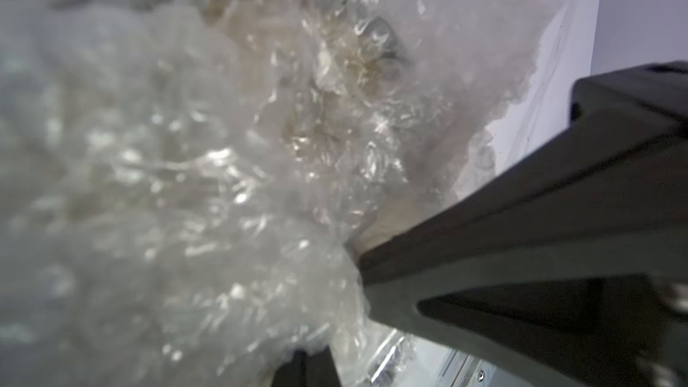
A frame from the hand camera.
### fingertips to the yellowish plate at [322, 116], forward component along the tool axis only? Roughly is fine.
2 cm forward.

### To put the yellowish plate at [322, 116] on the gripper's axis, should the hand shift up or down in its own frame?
Up.

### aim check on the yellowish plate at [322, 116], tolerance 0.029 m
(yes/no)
no

